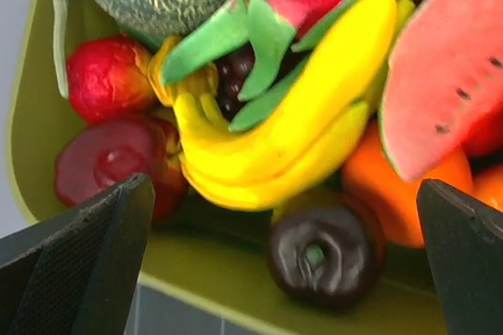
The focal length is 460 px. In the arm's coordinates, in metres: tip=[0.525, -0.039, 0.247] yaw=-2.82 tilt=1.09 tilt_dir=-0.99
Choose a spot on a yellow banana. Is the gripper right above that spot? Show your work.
Yellow banana: at (311, 166)
Where the gripper would land: (371, 189)
Error right in the picture ~ -0.025 m
Error up in the picture ~ 0.011 m
Picture right, in the arm's axes = (cos(yaw), sin(yaw)) = (cos(-2.82), sin(-2.82)) = (-0.949, -0.316)
Picture up, in the arm's axes = (-sin(yaw), cos(yaw)) = (0.316, -0.949)
Move = error right * picture right + error up * picture up = -0.025 * (-0.949, -0.316) + 0.011 * (0.316, -0.949) = (0.027, -0.003) m
Goal = tip + move = (0.525, -0.039) + (0.027, -0.003) = (0.552, -0.042) m
Distance to move = sqrt(0.027**2 + (-0.003)**2) = 0.027 m
Lined up (within 0.02 m)? 0.027 >= 0.02, so no
